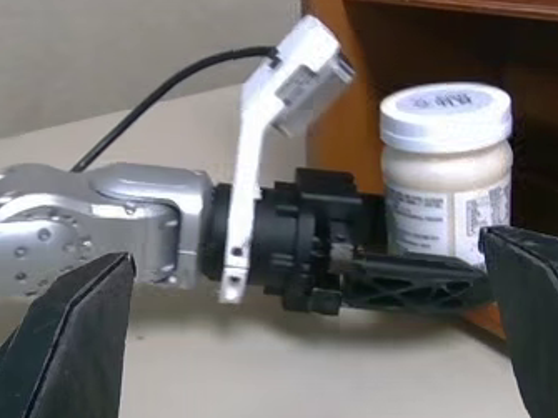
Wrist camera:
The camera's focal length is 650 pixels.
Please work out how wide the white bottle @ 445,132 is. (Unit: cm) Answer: 5.3 centimetres
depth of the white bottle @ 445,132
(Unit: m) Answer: 0.265 metres
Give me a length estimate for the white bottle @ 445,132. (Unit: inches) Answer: 3.1 inches
